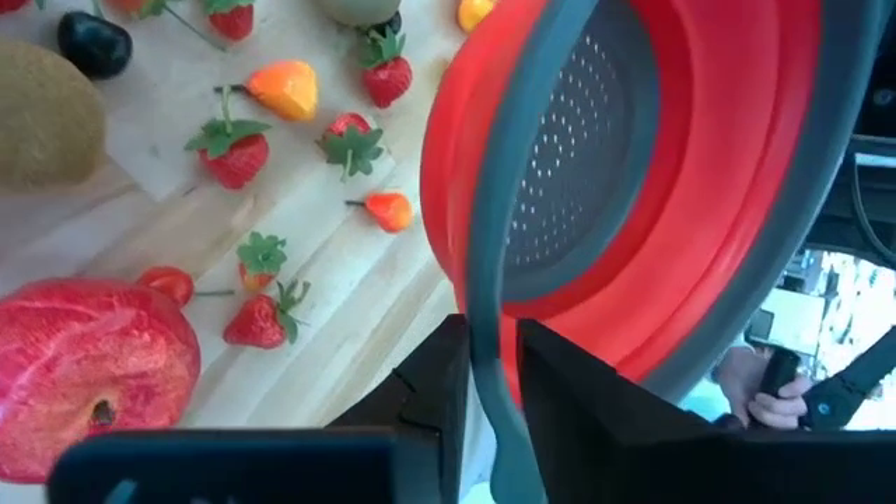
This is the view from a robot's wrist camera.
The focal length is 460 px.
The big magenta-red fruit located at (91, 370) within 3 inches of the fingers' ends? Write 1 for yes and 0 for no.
0
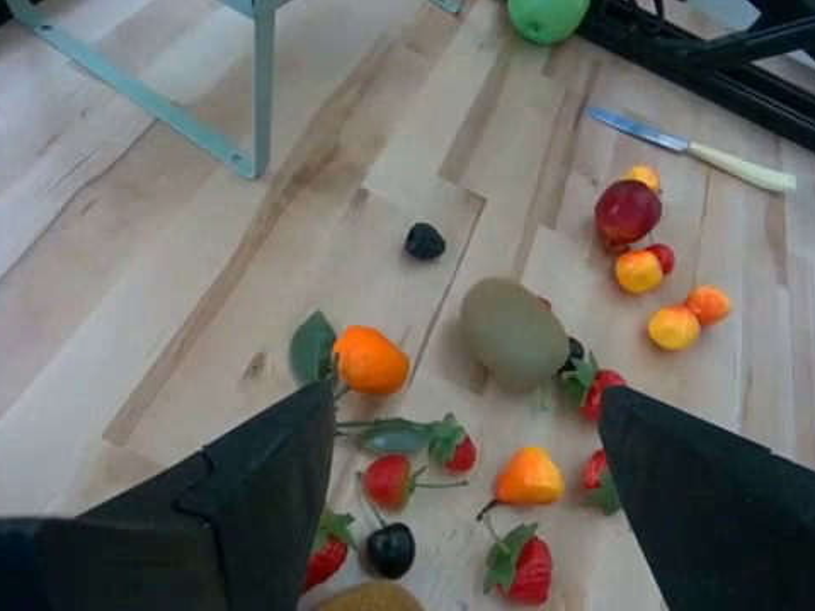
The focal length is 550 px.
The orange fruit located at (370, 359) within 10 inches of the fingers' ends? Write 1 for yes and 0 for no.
1
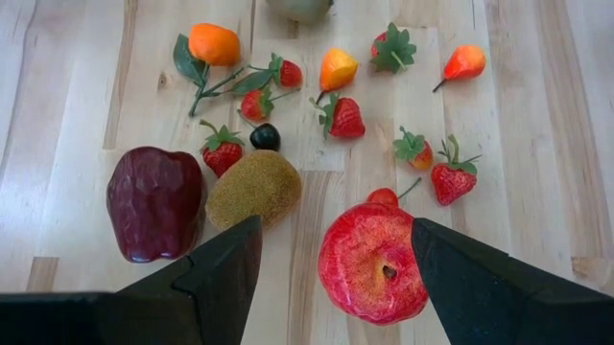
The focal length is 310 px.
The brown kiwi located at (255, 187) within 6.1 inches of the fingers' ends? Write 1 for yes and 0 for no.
1
